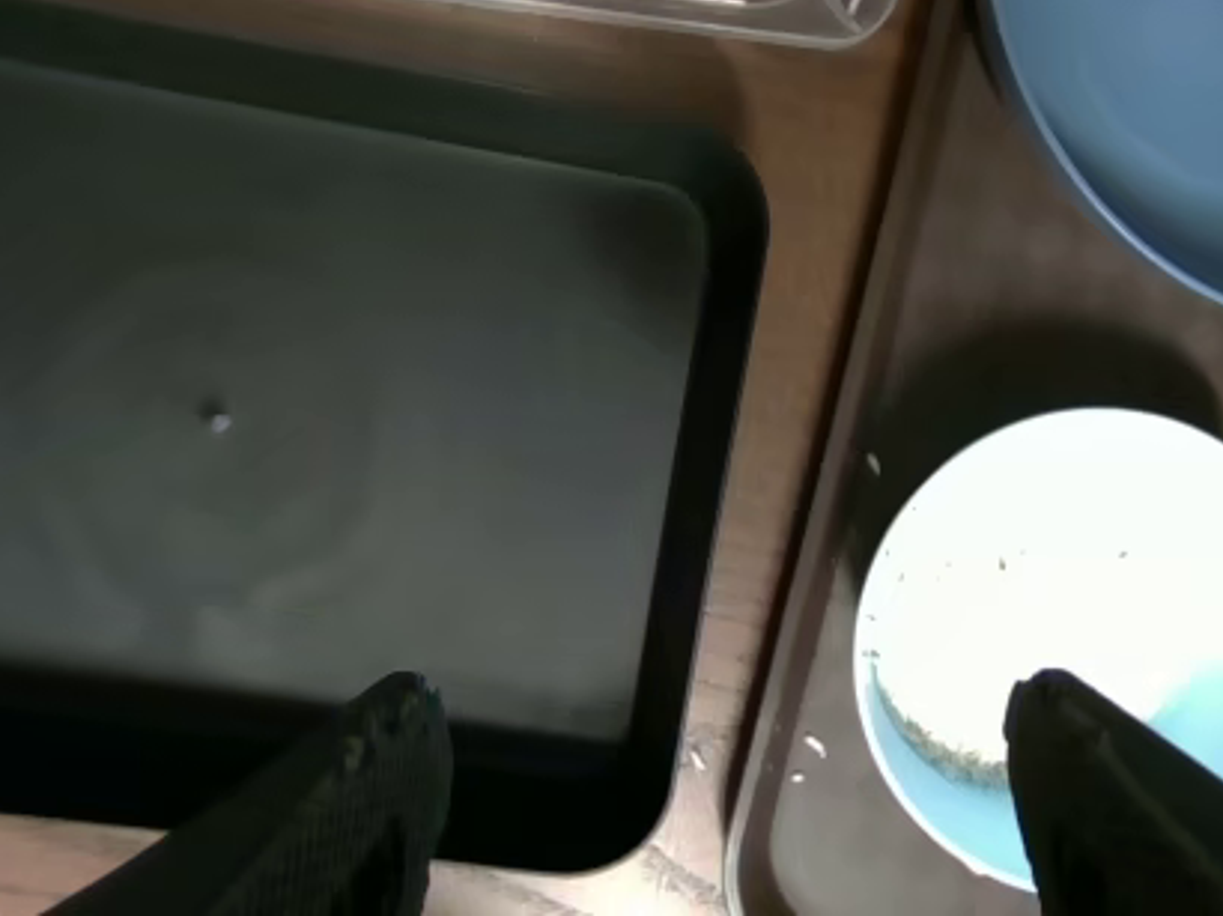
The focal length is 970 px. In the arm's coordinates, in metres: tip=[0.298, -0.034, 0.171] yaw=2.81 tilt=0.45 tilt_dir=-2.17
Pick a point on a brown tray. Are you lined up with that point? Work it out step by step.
Brown tray: at (1021, 320)
Spot straight below the gripper: (636, 486)
Gap right in the picture ≈ 0.113 m
Gap up in the picture ≈ 0.049 m
Picture right, in the arm's axes = (cos(yaw), sin(yaw)) = (cos(2.81), sin(2.81)) = (-0.946, 0.326)
Picture up, in the arm's axes = (-sin(yaw), cos(yaw)) = (-0.326, -0.946)
Move = gap right · picture right + gap up · picture up = 0.113 · (-0.946, 0.326) + 0.049 · (-0.326, -0.946) = (-0.123, -0.010) m
Target = tip + move = (0.298, -0.034) + (-0.123, -0.010) = (0.175, -0.044) m
Distance to move = √((-0.123)² + (-0.010)²) = 0.123 m
Lined up (within 0.02 m)? 0.123 ≥ 0.02, so no
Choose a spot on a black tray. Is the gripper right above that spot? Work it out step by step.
Black tray: at (126, 231)
Spot straight below the gripper: (636, 486)
Gap right in the picture ≈ -0.138 m
Gap up in the picture ≈ 0.070 m
Picture right, in the arm's axes = (cos(yaw), sin(yaw)) = (cos(2.81), sin(2.81)) = (-0.946, 0.326)
Picture up, in the arm's axes = (-sin(yaw), cos(yaw)) = (-0.326, -0.946)
Move = gap right · picture right + gap up · picture up = -0.138 · (-0.946, 0.326) + 0.070 · (-0.326, -0.946) = (0.108, -0.111) m
Target = tip + move = (0.298, -0.034) + (0.108, -0.111) = (0.406, -0.145) m
Distance to move = √(0.108² + (-0.111)²) = 0.155 m
Lined up (within 0.02 m)? 0.155 ≥ 0.02, so no
